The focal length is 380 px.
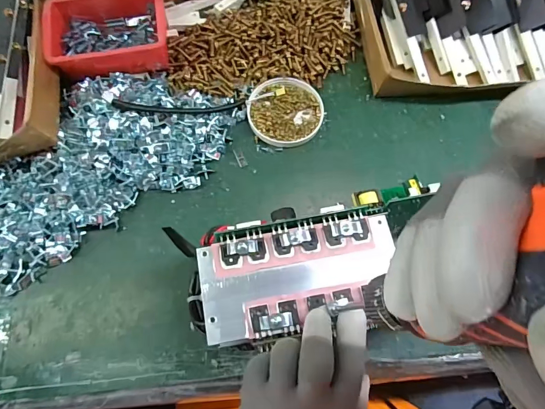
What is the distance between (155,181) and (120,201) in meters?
0.05

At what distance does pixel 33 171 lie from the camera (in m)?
0.44

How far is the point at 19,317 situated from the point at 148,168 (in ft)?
0.70

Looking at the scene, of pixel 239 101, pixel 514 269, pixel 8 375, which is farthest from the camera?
pixel 239 101

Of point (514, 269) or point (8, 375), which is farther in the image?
point (8, 375)

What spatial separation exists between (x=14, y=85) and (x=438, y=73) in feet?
1.80

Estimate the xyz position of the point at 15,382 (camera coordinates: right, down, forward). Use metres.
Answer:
(-0.269, 0.186, 0.396)

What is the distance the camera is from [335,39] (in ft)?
1.72

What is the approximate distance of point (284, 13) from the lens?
20.47 inches

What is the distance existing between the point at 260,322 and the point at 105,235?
24.1cm

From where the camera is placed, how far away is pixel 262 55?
51.5 cm

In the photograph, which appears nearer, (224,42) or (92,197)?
(92,197)

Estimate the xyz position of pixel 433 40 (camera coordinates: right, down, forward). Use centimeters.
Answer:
(22.2, -22.6, 51.8)

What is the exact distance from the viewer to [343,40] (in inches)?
20.86

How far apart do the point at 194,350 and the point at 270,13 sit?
44.4cm

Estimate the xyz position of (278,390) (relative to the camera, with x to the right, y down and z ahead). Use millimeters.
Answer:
(4, 128, 261)

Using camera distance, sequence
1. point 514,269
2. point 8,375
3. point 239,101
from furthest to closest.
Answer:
point 239,101
point 8,375
point 514,269

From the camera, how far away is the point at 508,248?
103 millimetres

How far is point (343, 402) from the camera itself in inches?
10.24

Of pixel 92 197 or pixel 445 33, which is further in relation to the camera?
pixel 445 33

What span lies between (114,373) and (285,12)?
495 mm

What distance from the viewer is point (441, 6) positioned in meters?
0.51

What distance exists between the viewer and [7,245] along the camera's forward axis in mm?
431
